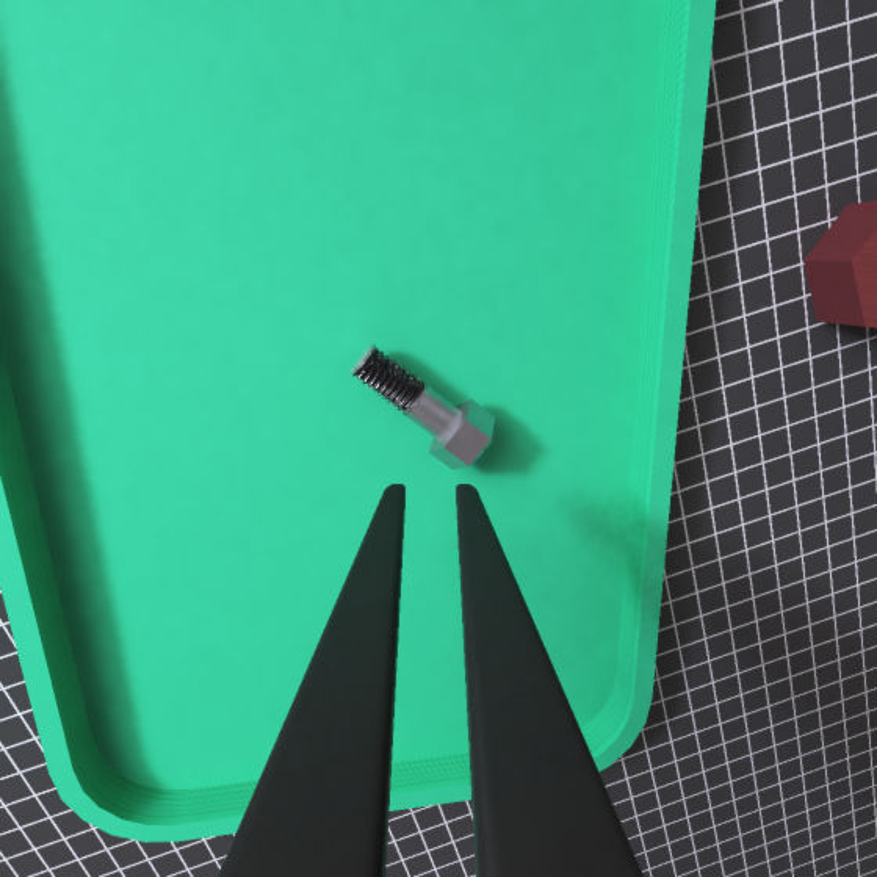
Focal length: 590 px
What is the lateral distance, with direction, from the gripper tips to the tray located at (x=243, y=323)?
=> left 5.6 cm
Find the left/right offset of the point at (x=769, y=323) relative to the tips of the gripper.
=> right 11.7 cm
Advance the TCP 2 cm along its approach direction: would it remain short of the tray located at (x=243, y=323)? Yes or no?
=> yes
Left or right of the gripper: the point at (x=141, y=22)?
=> left
